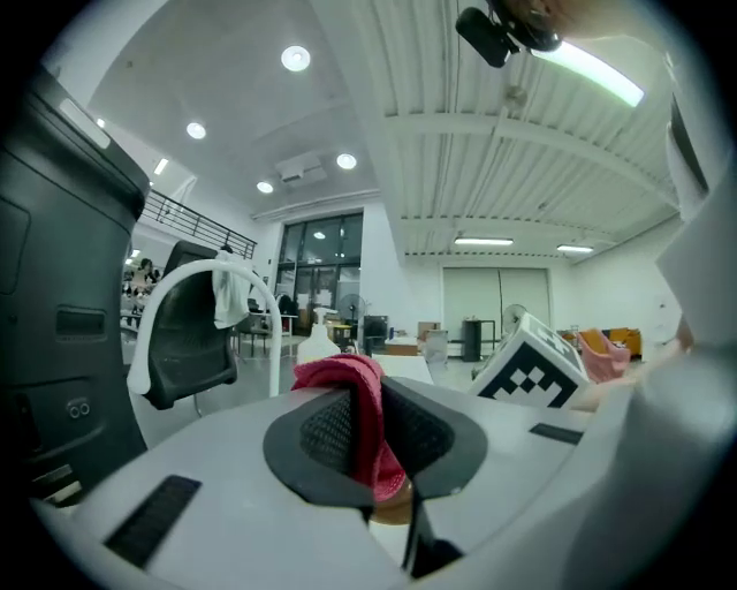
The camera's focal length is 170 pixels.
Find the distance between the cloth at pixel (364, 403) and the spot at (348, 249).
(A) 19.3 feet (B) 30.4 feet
(A)
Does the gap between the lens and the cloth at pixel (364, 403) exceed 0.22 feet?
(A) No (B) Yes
(B)
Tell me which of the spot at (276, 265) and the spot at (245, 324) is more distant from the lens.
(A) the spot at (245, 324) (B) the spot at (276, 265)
(B)
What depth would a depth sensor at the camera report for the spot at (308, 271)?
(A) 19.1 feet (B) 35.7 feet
(A)
